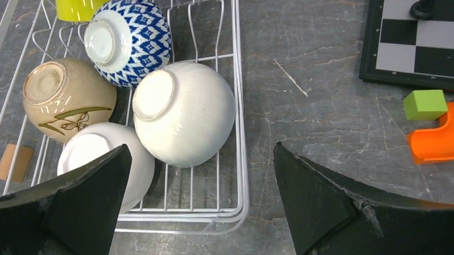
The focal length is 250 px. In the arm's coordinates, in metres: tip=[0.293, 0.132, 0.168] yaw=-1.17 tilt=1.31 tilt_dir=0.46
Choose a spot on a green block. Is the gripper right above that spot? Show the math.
Green block: at (425, 104)
Spot straight below the gripper: (234, 190)
Error right in the picture ≈ 0.200 m
Error up in the picture ≈ 0.072 m
Picture right, in the arm's axes = (cos(yaw), sin(yaw)) = (cos(-1.17), sin(-1.17)) = (0.390, -0.921)
Picture up, in the arm's axes = (-sin(yaw), cos(yaw)) = (0.921, 0.390)
Move = error right × picture right + error up × picture up = 0.200 × (0.390, -0.921) + 0.072 × (0.921, 0.390) = (0.144, -0.156) m
New position = tip + move = (0.293, 0.132) + (0.144, -0.156) = (0.437, -0.024) m
Distance to move = √(0.144² + (-0.156)²) = 0.212 m
Lined up (within 0.02 m)? 0.212 ≥ 0.02, so no
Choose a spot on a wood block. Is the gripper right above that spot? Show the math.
Wood block: at (26, 151)
Spot straight below the gripper: (234, 190)
Error right in the picture ≈ -0.299 m
Error up in the picture ≈ 0.065 m
Picture right, in the arm's axes = (cos(yaw), sin(yaw)) = (cos(-1.17), sin(-1.17)) = (0.390, -0.921)
Picture up, in the arm's axes = (-sin(yaw), cos(yaw)) = (0.921, 0.390)
Move = error right × picture right + error up × picture up = -0.299 × (0.390, -0.921) + 0.065 × (0.921, 0.390) = (-0.057, 0.301) m
New position = tip + move = (0.293, 0.132) + (-0.057, 0.301) = (0.236, 0.433) m
Distance to move = √((-0.057)² + 0.301²) = 0.306 m
Lined up (within 0.02 m)? 0.306 ≥ 0.02, so no
